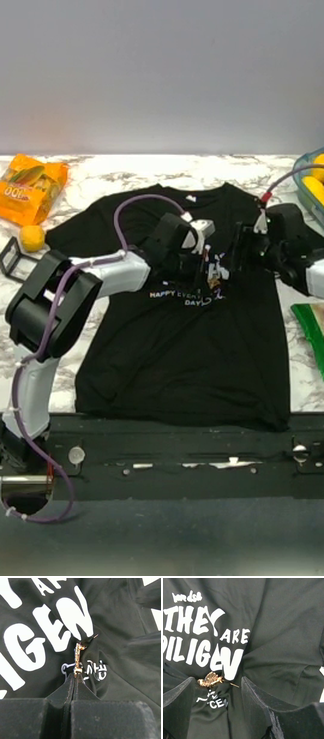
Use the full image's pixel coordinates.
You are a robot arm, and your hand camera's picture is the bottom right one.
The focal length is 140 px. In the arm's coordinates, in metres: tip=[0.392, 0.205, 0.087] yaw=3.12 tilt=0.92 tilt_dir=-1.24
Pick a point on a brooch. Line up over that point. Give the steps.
Brooch: pixel (210, 679)
Spot straight below the gripper: (234, 675)
Offset right in the image ≈ -0.036 m
Offset up in the image ≈ -0.008 m
Image right, in the arm's axes = (cos(yaw), sin(yaw)) = (cos(3.12), sin(3.12)) = (-1.000, 0.022)
Image up, in the arm's axes = (-sin(yaw), cos(yaw)) = (-0.022, -1.000)
Move = offset right × image right + offset up × image up = -0.036 × (-1.000, 0.022) + (-0.008) × (-0.022, -1.000) = (0.036, 0.007) m
Target = tip + move = (0.392, 0.205) + (0.036, 0.007) = (0.428, 0.212) m
Length of the move = √(0.036² + 0.007²) = 0.037 m
Lined up before moving (within 0.02 m)? 0.037 ≥ 0.02, so no
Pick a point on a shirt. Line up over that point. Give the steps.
Shirt: pixel (278, 630)
Spot straight below the gripper: (234, 675)
Offset right in the image ≈ 0.059 m
Offset up in the image ≈ 0.060 m
Image right, in the arm's axes = (cos(yaw), sin(yaw)) = (cos(3.12), sin(3.12)) = (-1.000, 0.022)
Image up, in the arm's axes = (-sin(yaw), cos(yaw)) = (-0.022, -1.000)
Move = offset right × image right + offset up × image up = 0.059 × (-1.000, 0.022) + 0.060 × (-0.022, -1.000) = (-0.060, -0.059) m
Target = tip + move = (0.392, 0.205) + (-0.060, -0.059) = (0.332, 0.146) m
Length of the move = √((-0.060)² + (-0.059)²) = 0.084 m
Lined up before moving (within 0.02 m)? 0.084 ≥ 0.02, so no
